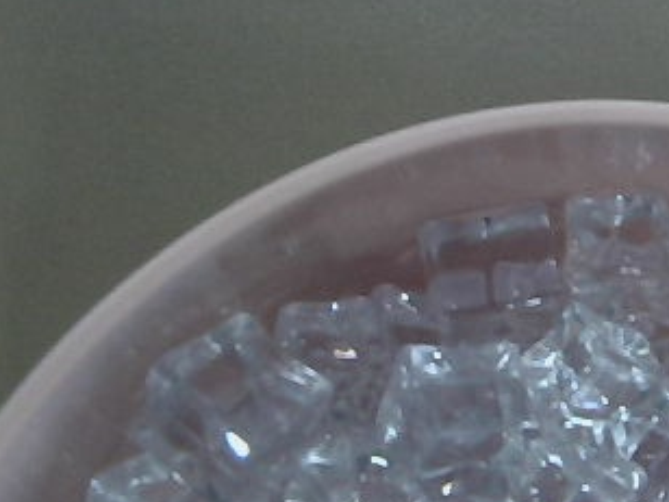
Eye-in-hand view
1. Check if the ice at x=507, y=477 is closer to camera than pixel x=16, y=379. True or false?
true
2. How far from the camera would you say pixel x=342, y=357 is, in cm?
18.6 cm
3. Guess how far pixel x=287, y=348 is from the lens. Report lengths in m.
0.186 m
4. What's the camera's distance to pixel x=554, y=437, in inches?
7.3 in
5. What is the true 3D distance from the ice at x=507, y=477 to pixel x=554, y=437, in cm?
1.1 cm
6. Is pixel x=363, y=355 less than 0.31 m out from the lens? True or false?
true
